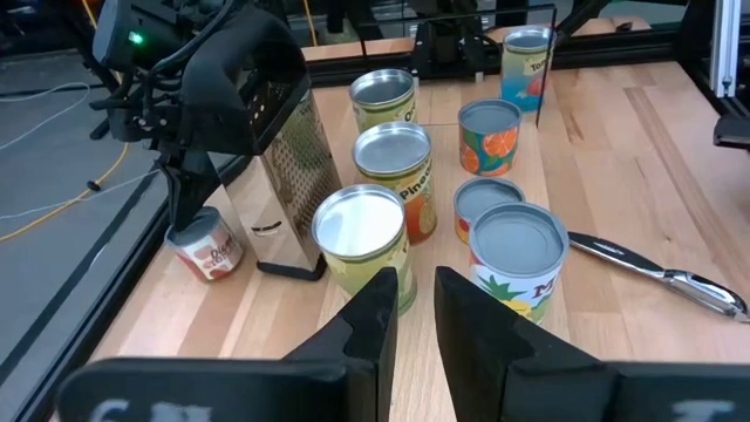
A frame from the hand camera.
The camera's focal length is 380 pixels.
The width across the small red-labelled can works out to fifty-six millimetres.
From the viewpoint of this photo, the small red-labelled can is four hundred one millimetres away.
